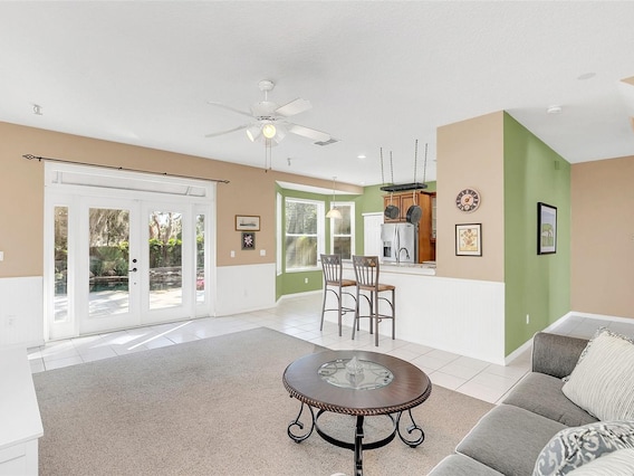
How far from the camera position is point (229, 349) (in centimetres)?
423

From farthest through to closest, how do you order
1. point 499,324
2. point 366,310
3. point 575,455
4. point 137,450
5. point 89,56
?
1. point 366,310
2. point 499,324
3. point 89,56
4. point 137,450
5. point 575,455

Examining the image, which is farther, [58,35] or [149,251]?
[149,251]

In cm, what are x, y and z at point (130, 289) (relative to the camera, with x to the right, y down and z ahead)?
(-289, 80, 520)

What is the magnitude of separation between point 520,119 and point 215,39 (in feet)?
11.5

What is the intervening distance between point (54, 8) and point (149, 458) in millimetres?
2871

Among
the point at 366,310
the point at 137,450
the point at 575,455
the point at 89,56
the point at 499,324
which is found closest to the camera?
the point at 575,455

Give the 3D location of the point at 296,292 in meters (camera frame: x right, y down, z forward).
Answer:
(-0.51, 1.32, 8.31)

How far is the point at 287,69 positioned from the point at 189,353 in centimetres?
330

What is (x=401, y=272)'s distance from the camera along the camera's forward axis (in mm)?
4724

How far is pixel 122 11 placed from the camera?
2.12 m

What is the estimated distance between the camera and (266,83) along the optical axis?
3.01 m

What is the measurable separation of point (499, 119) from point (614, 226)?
3.69 metres

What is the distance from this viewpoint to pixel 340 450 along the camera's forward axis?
221 centimetres

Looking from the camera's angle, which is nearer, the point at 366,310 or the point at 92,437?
the point at 92,437

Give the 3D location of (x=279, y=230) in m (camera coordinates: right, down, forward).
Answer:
(-0.87, -0.17, 7.86)

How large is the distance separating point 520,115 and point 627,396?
326 cm

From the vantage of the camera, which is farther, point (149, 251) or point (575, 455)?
point (149, 251)

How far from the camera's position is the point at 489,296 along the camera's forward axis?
384cm

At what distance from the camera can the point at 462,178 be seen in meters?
4.10

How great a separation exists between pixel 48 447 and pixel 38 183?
3452mm

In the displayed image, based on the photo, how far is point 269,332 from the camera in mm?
4995

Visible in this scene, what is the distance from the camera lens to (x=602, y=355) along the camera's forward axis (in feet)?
6.14
